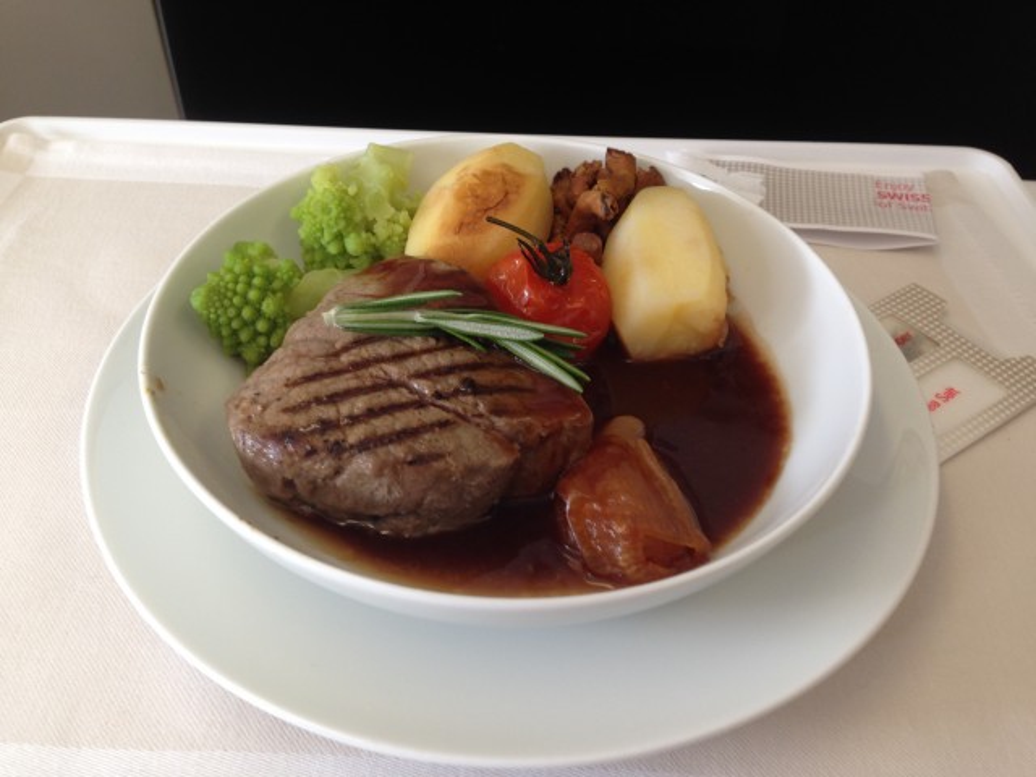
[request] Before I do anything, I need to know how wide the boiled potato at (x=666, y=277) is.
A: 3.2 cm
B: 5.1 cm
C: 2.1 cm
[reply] A
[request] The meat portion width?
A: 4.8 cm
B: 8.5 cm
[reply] B
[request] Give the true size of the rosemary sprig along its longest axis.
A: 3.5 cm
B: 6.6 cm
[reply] B
